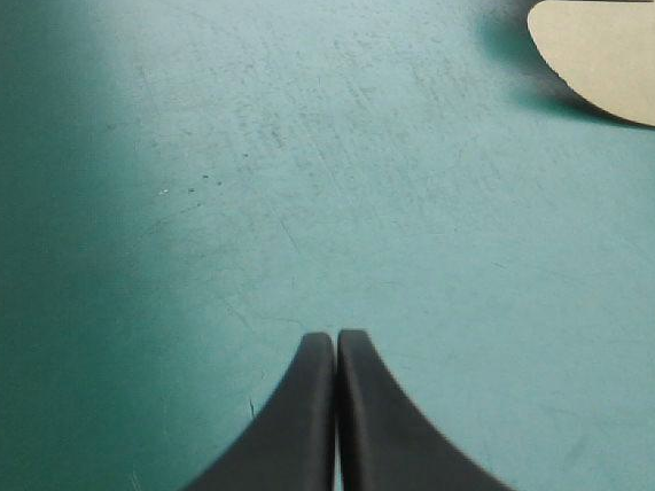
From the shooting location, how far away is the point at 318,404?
0.288 feet

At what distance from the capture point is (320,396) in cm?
9.0

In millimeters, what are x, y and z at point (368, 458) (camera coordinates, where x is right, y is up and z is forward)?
(5, -27, 73)

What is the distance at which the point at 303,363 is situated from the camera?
101 mm

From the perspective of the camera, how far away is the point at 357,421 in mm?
83

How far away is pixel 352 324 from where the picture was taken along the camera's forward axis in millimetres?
241

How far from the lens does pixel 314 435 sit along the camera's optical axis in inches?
3.13

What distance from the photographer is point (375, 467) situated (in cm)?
7.1

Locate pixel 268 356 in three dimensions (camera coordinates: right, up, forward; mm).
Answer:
(-24, -45, 231)

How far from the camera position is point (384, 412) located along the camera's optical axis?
85 millimetres

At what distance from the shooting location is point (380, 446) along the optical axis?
0.08m

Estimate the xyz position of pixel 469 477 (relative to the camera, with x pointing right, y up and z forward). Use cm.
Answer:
(1.7, -2.7, 6.8)
